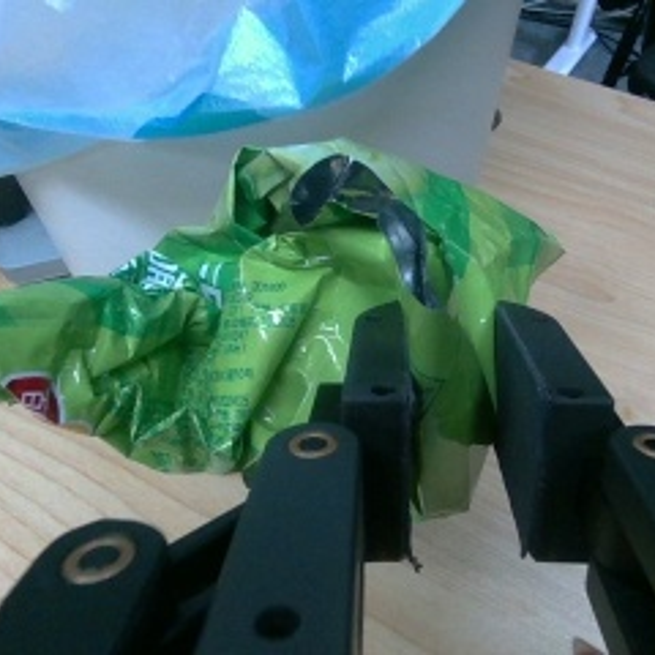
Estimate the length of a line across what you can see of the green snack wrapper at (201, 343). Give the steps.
Real size ≈ 6.2 cm
Endpoints: (156, 468), (273, 147)
Size in the image = sqrt((273 - 156)^2 + (468 - 147)^2) = 342 px
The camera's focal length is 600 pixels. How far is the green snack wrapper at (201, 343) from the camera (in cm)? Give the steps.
Depth = focal length * real size / size in the image = 600 * 6.2 / 342 = 10.9 cm
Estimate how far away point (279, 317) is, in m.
0.100
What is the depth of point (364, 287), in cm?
10.7
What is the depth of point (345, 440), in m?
0.071
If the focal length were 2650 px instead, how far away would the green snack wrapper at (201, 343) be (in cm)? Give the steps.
Depth = focal length * real size / size in the image = 2650 * 6.2 / 342 = 48.0 cm
